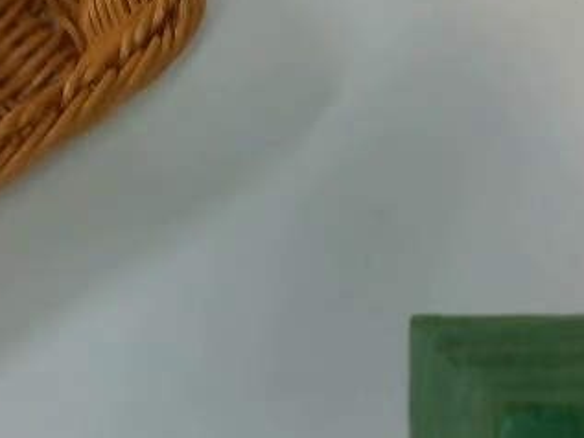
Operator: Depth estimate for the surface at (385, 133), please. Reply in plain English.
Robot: Depth: 0.386 m.
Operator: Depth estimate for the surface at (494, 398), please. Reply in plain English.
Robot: Depth: 0.085 m.
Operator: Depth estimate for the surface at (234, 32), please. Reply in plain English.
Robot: Depth: 0.390 m.
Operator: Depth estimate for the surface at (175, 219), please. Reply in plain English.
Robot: Depth: 0.364 m.
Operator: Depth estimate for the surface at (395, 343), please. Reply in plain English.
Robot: Depth: 0.361 m.
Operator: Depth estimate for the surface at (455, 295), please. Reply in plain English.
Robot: Depth: 0.370 m.
